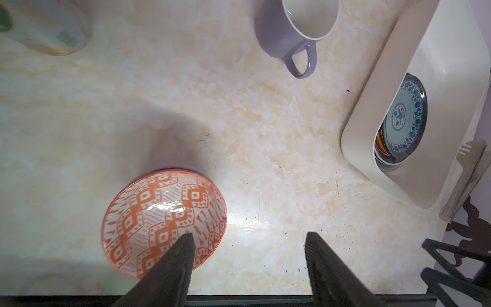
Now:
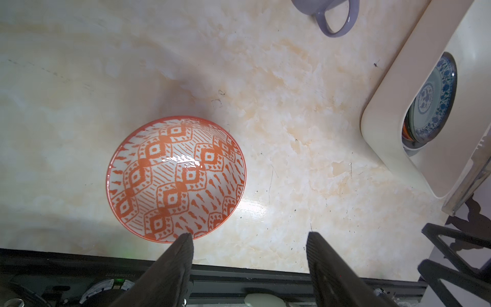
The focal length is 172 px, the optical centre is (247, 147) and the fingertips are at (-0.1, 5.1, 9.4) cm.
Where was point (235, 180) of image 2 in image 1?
[218, 216]
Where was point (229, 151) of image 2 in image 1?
[211, 191]
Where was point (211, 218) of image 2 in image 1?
[197, 255]
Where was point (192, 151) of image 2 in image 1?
[179, 192]
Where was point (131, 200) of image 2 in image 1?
[124, 245]
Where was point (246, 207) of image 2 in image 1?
[237, 235]
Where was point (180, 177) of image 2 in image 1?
[170, 216]
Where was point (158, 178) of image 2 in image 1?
[150, 219]
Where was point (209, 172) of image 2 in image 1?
[196, 209]
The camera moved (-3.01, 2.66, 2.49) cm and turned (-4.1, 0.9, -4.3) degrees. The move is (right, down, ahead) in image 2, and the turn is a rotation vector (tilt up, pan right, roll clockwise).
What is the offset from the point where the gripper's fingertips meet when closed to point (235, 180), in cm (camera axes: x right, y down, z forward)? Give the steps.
Same point in image 1: (218, 216)
Lens distortion: small
Without the rotation = (218, 216) rotated by (4.1, -0.9, 4.3) degrees = (211, 200)
Disparity in x = 211 - 235 = -24 px
Pixels from centre = 211 - 247 = -36 px
Depth = (focal length * move right - pixels from centre * move ahead) / disparity = (172 * (-3.01) - (-36) * 2.49) / (-24) = (-517.72 - (-89.64)) / (-24) = -428.08 / (-24) = 17.8 cm
Right of the camera ~ -1.2 cm
Down from the camera ~ 3.1 cm
From the fingertips = (right, down, depth) - fingertips = (-1.2, 3.1, 17.8) - (-0.1, 5.1, 9.4) = (-1.1, -2.0, 8.4) cm
Would closing now pinch that exact spot? no
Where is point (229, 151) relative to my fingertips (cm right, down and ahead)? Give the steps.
Same point in image 1: (211, 191)
Lens distortion: small, but non-square pixels can throw off triangulation
Depth by eye ~ 17.1 cm
Right of the camera = (x - centre x) * depth / focal length = (229 - 247) * 17.1 / 172 = -1.8 cm
Down from the camera = (y - centre y) * depth / focal length = (151 - 147) * 17.1 / 172 = 0.4 cm
From the fingertips = (right, down, depth) - fingertips = (-1.8, 0.4, 17.1) - (-0.1, 5.1, 9.4) = (-1.7, -4.7, 7.7) cm
Would closing now pinch that exact spot? no
